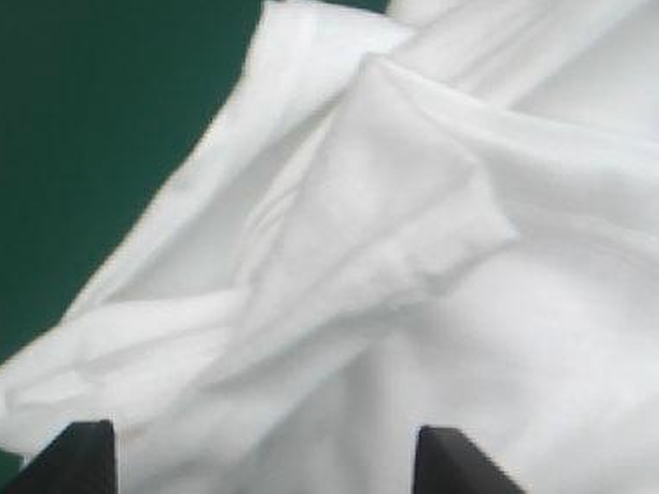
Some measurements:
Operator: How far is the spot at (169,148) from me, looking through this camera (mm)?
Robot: 306 millimeters
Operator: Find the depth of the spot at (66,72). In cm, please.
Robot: 34.0 centimeters
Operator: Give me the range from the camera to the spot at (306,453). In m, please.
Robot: 0.229 meters
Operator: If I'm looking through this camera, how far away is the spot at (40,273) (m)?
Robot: 0.317 meters
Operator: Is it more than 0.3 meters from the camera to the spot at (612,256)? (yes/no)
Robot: No
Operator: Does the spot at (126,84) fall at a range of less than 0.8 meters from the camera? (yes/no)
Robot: Yes
